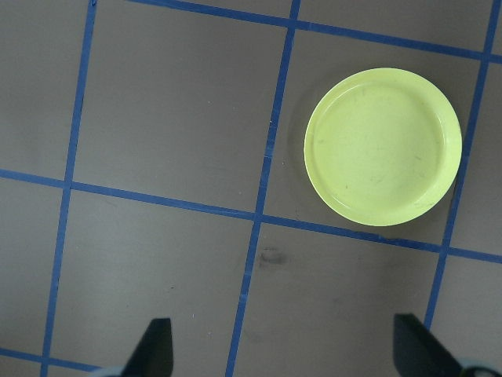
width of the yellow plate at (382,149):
18 cm
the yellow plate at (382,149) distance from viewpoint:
44 cm
